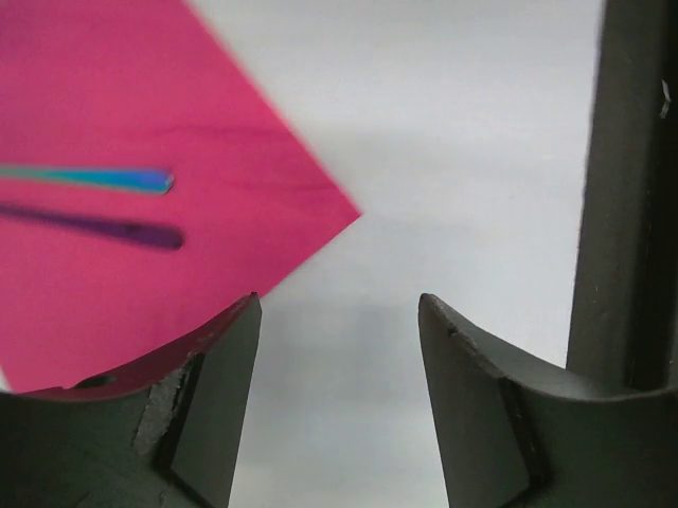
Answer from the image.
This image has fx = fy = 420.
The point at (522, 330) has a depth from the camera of 0.20 m.
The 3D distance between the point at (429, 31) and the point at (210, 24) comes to 0.11 m.
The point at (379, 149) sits 0.20 m from the camera.
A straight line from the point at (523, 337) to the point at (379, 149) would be 0.11 m long.
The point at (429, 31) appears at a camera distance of 0.19 m.
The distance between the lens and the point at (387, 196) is 0.20 m.
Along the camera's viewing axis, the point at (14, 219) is 0.22 m out.
